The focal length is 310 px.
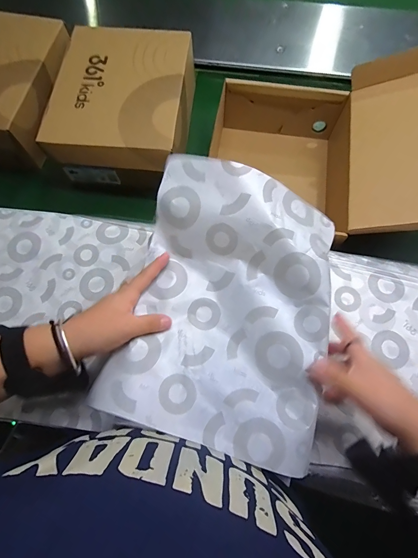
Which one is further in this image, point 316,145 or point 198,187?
point 316,145

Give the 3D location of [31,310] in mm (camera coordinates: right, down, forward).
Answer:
(-236, 42, 407)

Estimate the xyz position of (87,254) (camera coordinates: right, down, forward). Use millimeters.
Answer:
(-174, -35, 440)

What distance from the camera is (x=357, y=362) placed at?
0.308 m

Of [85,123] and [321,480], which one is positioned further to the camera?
[85,123]

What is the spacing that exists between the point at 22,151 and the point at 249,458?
24.45 inches

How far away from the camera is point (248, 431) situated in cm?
28.6

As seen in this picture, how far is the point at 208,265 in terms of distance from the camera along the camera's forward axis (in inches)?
13.76

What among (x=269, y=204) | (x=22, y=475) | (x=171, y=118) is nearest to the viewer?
(x=22, y=475)

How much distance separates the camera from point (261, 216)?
319 mm

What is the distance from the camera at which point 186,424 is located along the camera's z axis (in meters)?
0.280

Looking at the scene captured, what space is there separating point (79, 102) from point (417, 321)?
2.092 ft

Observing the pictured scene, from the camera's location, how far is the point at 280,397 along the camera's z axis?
0.304m

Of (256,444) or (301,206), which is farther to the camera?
(301,206)

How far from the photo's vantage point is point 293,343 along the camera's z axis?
0.309m

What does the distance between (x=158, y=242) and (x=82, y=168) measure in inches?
12.79

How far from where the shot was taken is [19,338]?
0.290 m

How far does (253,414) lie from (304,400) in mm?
52

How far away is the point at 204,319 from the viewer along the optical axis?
33.5 cm

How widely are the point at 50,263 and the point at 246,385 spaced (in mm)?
317

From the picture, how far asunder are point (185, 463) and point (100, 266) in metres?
0.293

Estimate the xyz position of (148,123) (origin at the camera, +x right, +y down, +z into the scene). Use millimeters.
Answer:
(-105, -268, 527)

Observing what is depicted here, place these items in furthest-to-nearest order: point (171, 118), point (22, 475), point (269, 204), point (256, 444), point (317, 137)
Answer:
point (317, 137) → point (171, 118) → point (269, 204) → point (256, 444) → point (22, 475)
